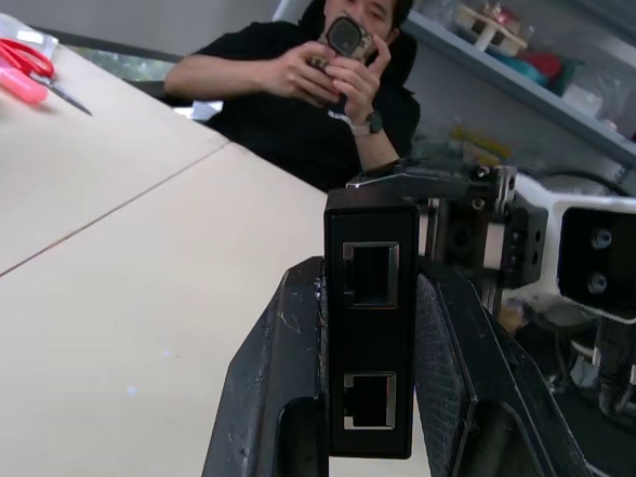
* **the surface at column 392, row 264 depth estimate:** 8.9 centimeters.
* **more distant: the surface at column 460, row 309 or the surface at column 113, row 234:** The surface at column 113, row 234.
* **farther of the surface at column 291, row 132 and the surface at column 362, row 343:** The surface at column 291, row 132.
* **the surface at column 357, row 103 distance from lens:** 70.2 centimeters.
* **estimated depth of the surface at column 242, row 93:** 80.4 centimeters.
